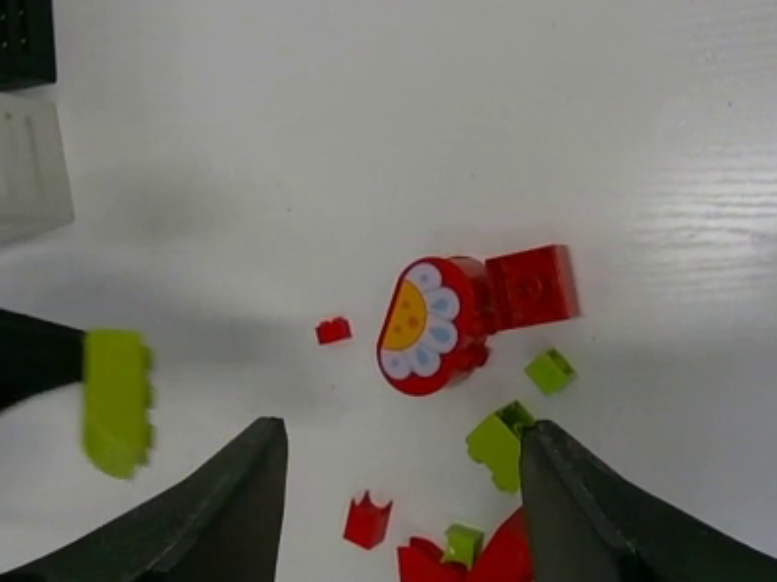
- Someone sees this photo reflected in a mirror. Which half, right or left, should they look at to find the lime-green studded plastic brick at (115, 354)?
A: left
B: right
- B: right
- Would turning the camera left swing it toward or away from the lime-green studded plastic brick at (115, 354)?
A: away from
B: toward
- B: toward
